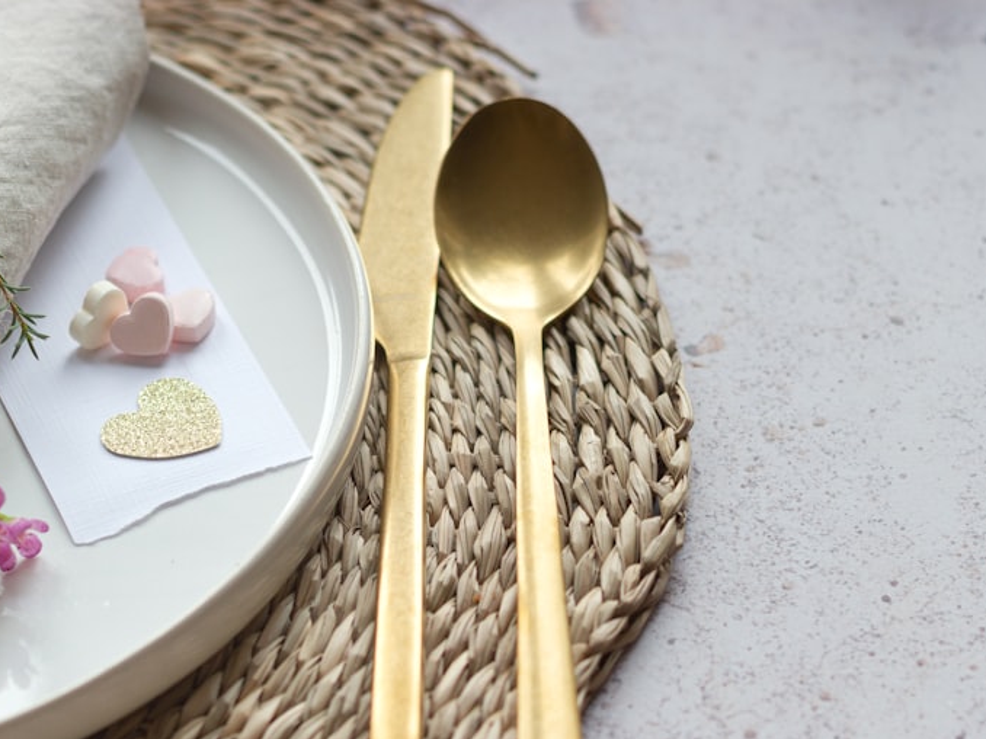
Q: How far does the gold glitter heart located at column 165, row 422 extend at its longest? No need to be exact.
A: 3 centimeters.
Q: How much distance lies between the white paper card located at column 115, row 378 and the gold knife located at column 405, row 354, point to point? No need to be exact.
A: 8 centimeters.
Q: How far back from the lens is the gold spoon? No need to be exact.
A: 59 centimeters.
